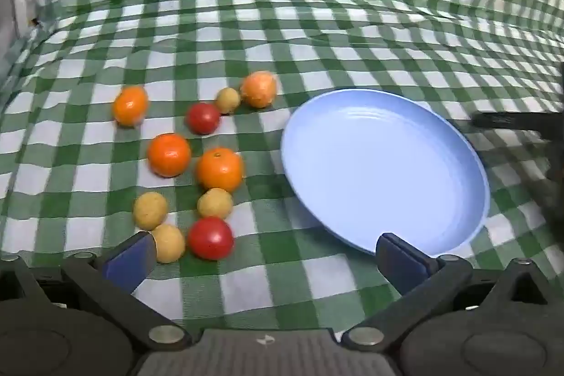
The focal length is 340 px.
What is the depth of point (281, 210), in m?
0.25
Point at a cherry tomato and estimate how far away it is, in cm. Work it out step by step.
Position in the image: (210, 237)
Edge pixels: (187, 238), (233, 238)
Span in the image = 233 - 187 = 46 px
Physical span ~ 3.1 cm
Distance from the camera = focal length * physical span / span in the image = 340 * 3.1 / 46 = 22.9 cm
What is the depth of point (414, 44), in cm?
42.9
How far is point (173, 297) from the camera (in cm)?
20.2
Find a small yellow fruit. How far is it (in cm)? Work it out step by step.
Position in the image: (215, 202)
Edge pixels: (198, 201), (232, 205)
Span in the image = sqrt((232 - 198)**2 + (205 - 201)**2) = 34 px
Physical span ~ 2.5 cm
Distance from the camera = focal length * physical span / span in the image = 340 * 2.5 / 34 = 25.0 cm
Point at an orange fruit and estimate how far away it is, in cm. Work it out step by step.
Position in the image: (220, 169)
Edge pixels: (196, 166), (243, 172)
Span in the image = sqrt((243 - 196)**2 + (172 - 166)**2) = 47 px
Physical span ~ 3.7 cm
Distance from the camera = focal length * physical span / span in the image = 340 * 3.7 / 47 = 26.8 cm
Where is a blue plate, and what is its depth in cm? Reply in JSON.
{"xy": [372, 163], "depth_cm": 27.8}
